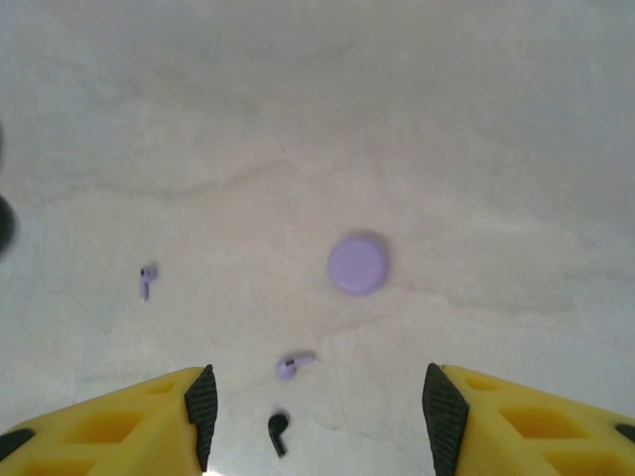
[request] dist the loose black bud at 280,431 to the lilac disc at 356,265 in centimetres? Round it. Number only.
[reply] 15
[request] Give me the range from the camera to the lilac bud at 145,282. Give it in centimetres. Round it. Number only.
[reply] 38
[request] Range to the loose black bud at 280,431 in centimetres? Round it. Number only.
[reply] 31
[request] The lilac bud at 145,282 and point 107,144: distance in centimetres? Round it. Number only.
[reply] 17
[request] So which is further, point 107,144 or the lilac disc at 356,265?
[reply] point 107,144
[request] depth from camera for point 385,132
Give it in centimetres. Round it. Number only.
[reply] 37
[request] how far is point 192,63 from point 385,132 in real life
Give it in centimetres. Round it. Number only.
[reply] 24
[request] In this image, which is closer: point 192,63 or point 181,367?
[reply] point 181,367
